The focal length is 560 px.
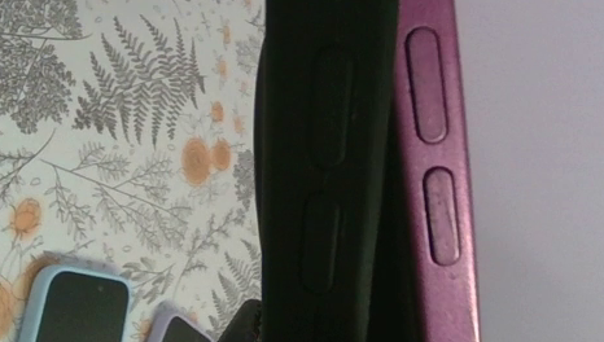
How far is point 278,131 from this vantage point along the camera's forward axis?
52 millimetres

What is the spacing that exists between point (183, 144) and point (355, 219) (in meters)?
0.420

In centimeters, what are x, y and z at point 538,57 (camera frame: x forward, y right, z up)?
(68.7, 29.3, 14.1)

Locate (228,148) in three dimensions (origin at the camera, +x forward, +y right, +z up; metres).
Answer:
(0.527, -0.069, 0.022)

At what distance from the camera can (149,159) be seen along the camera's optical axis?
0.423m

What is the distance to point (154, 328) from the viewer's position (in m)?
0.418

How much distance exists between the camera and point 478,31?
708 millimetres

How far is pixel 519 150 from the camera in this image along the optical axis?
2.345 feet

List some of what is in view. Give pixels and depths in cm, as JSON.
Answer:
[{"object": "phone case", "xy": [325, 75], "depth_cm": 5.0}]

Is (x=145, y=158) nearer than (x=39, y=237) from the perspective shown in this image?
No

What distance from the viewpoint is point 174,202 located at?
1.479ft

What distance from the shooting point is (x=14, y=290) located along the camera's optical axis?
315 mm

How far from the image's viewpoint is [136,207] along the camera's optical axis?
0.410 metres

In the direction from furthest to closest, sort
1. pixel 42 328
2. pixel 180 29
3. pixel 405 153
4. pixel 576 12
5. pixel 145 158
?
pixel 576 12
pixel 180 29
pixel 145 158
pixel 42 328
pixel 405 153

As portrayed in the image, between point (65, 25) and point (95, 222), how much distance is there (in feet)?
0.425

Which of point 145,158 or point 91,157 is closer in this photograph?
point 91,157

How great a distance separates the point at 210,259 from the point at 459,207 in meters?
0.449

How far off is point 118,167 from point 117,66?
0.072 meters
